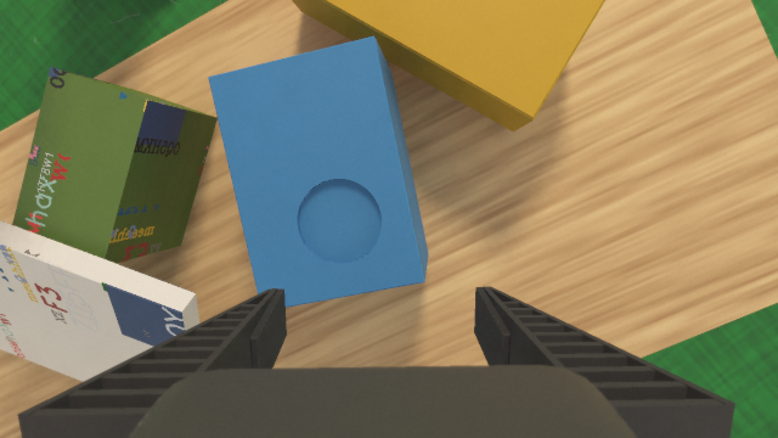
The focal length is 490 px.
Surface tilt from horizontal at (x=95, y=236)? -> about 0 deg
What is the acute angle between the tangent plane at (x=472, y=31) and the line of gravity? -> about 90 deg
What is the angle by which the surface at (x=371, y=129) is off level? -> about 0 deg
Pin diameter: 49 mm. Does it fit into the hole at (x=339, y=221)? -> no
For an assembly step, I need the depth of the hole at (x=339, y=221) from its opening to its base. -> about 3 mm
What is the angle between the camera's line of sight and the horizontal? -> about 82 deg
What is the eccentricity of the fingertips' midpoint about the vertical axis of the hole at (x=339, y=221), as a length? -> about 34 mm
